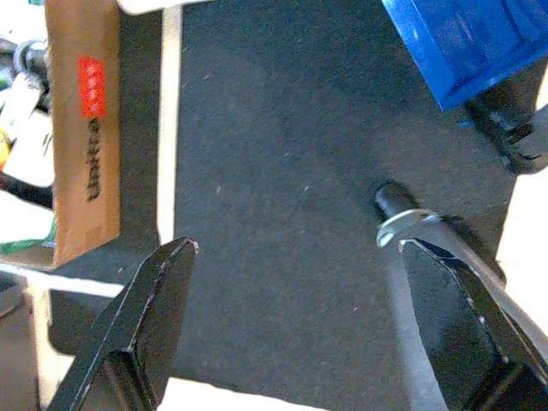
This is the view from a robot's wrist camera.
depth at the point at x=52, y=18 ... 0.472 metres.
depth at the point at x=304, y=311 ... 0.694 metres.
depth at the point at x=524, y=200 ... 0.584 metres.
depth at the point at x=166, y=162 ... 0.688 metres.
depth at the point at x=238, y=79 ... 0.638 metres.
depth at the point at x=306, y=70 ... 0.610 metres.
